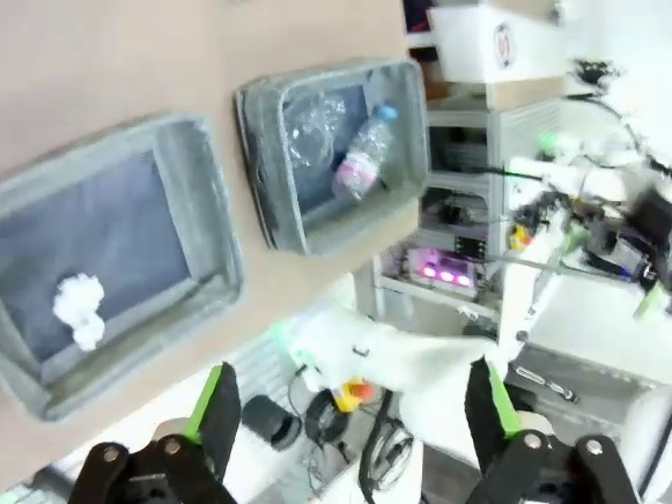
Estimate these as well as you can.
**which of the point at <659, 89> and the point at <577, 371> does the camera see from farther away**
The point at <577, 371>.

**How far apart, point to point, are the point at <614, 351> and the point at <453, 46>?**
3.09 m.

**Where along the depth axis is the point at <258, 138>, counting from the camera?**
0.47 m.

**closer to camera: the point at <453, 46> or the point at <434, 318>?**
The point at <453, 46>.

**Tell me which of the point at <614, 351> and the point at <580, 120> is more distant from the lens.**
The point at <614, 351>.

